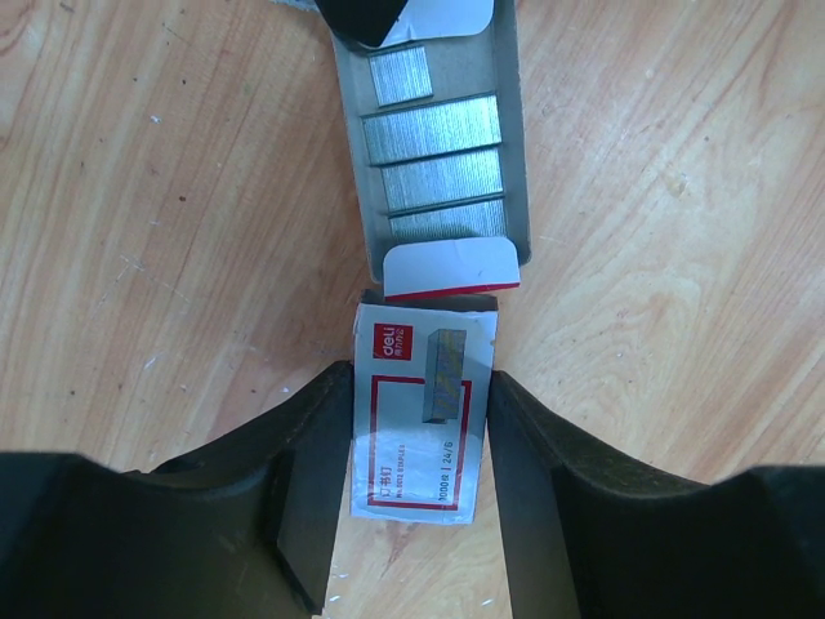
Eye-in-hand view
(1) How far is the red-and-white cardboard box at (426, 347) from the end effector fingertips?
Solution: ~2.0cm
